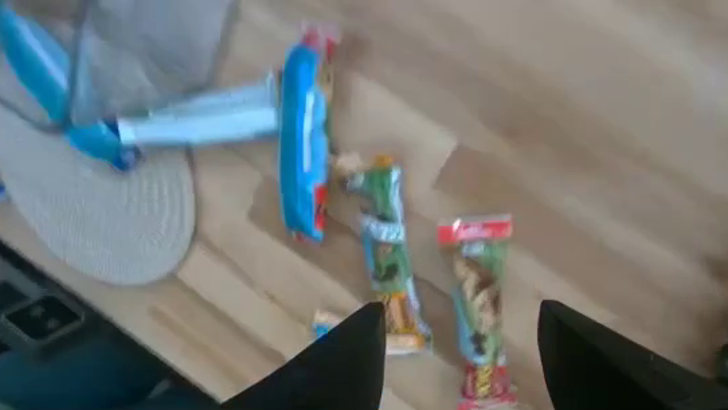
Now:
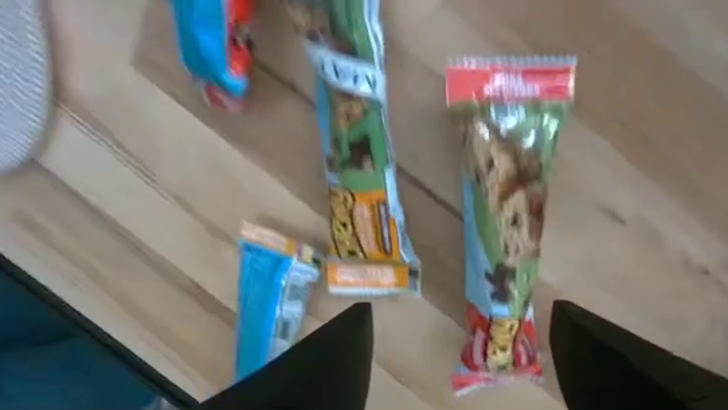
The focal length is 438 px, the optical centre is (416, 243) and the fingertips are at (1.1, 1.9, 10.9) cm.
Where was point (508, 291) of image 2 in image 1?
[483, 348]
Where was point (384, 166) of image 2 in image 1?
[406, 278]
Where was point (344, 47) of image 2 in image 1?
[381, 217]
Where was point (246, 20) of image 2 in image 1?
[324, 202]
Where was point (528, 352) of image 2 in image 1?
[503, 385]
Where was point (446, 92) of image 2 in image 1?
[440, 237]
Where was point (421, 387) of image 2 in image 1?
out of view
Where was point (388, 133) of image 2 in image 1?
[407, 259]
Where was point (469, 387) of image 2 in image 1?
out of view
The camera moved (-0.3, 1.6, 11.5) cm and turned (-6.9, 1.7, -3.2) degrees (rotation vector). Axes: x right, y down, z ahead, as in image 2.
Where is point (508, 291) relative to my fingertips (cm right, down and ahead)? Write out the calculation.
Match in image 1: (483, 348)
Lens distortion: small
Without the rotation = (483, 348) rotated by (6.9, -1.7, 3.2) degrees = (464, 296)
Shift in x = 464 - 508 = -44 px
Pixels from centre = 464 - 416 = 48 px
Depth = (focal length * move right - pixels from centre * move ahead) / shift = (438 * (-0.3) - 48 * 11.5) / (-44) = (-131.4 - 552) / (-44) = -683.4 / (-44) = 15.5 cm
Right of the camera = (x - centre x) * depth / focal length = (508 - 416) * 15.5 / 438 = 3.3 cm
Down from the camera = (y - centre y) * depth / focal length = (291 - 243) * 15.5 / 438 = 1.7 cm
From the fingertips = (right, down, depth) - fingertips = (3.3, 1.7, 15.5) - (1.1, 1.9, 10.9) = (2.2, -0.2, 4.6) cm
If I closed now, would that point be between the fingertips? no
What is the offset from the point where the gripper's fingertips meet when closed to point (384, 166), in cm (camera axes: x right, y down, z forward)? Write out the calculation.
Match in image 1: (406, 278)
Lens distortion: small
Without the rotation = (406, 278) rotated by (6.9, -1.7, 3.2) degrees = (393, 224)
Shift in y = 224 - 166 = 58 px
Pixels from centre = 224 - 243 = -19 px
Depth = (focal length * move down - pixels from centre * move ahead) / shift = (438 * 1.6 - (-19) * 11.5) / 58 = (700.8 - (-218.5)) / 58 = 919.3 / 58 = 15.8 cm
Right of the camera = (x - centre x) * depth / focal length = (384 - 416) * 15.8 / 438 = -1.2 cm
Down from the camera = (y - centre y) * depth / focal length = (166 - 243) * 15.8 / 438 = -2.8 cm
From the fingertips = (right, down, depth) - fingertips = (-1.2, -2.8, 15.8) - (1.1, 1.9, 10.9) = (-2.3, -4.7, 4.9) cm
If I closed now, would that point be between the fingertips? no
